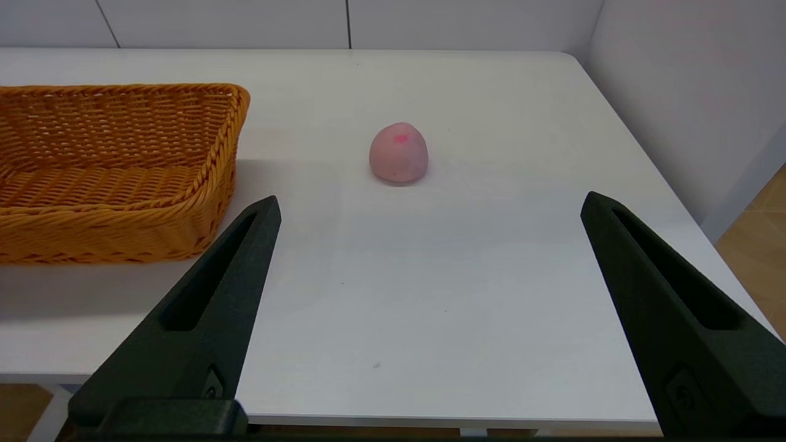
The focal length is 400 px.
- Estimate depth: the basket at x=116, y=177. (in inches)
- Roughly 16 inches.
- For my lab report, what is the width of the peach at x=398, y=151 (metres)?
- Roughly 0.06 metres.
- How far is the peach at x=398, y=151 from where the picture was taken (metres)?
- Roughly 0.37 metres.
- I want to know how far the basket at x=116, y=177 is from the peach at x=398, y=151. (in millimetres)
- Roughly 286 millimetres.
